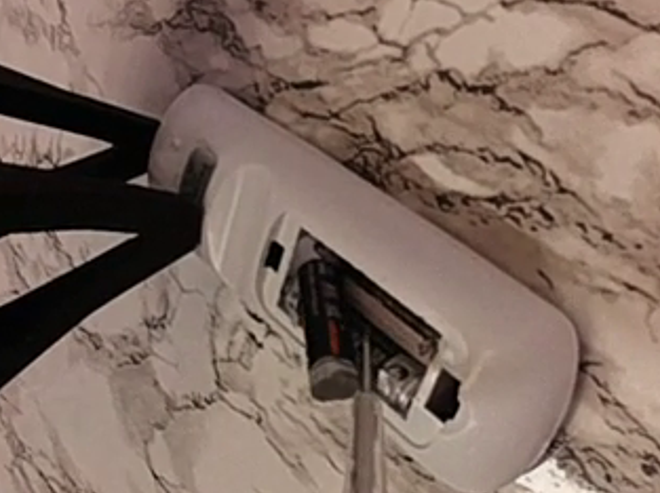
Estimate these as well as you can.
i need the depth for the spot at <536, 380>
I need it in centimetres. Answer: 13.1 cm
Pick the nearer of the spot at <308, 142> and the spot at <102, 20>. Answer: the spot at <308, 142>
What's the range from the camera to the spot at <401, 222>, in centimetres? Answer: 15.4 cm
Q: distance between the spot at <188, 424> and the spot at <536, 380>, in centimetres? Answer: 14.3 cm
